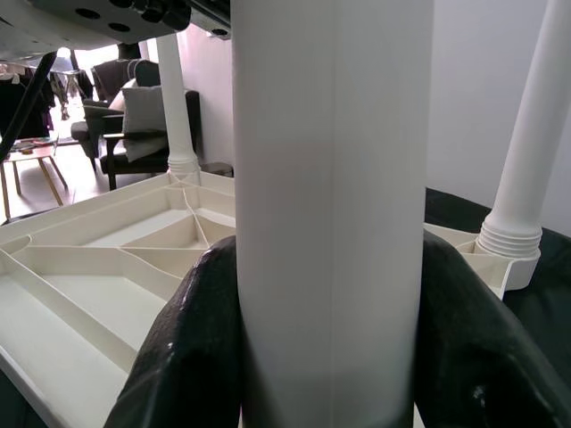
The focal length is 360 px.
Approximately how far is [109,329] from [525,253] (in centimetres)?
35.4

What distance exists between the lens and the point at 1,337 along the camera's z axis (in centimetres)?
25.7

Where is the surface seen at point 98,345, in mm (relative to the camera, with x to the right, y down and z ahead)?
(-133, 96, 254)

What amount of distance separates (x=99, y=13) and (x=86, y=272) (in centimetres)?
30.2

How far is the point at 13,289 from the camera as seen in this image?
0.32 m

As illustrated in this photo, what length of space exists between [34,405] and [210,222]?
0.24 metres

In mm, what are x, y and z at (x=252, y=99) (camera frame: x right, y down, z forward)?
(-6, -18, 60)

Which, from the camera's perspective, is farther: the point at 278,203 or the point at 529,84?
the point at 529,84

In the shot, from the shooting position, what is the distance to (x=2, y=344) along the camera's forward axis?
0.821ft

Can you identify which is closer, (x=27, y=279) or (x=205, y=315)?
(x=205, y=315)

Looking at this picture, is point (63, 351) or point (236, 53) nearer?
point (236, 53)

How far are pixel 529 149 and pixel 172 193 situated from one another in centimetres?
42.5

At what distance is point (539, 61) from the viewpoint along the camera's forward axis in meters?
0.28

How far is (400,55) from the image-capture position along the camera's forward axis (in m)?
0.06

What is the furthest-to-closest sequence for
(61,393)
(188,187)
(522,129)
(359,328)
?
(188,187) → (522,129) → (61,393) → (359,328)

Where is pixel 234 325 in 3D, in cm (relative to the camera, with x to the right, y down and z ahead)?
(-0.9, 2.0, 6.2)

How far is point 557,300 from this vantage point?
326 mm

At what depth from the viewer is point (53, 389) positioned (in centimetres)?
21.8

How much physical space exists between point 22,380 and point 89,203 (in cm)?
28.7

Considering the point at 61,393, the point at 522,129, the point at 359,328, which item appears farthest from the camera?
the point at 522,129

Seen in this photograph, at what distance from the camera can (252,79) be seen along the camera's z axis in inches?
2.37

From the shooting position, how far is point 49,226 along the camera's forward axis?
41.7cm

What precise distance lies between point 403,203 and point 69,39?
0.15 meters
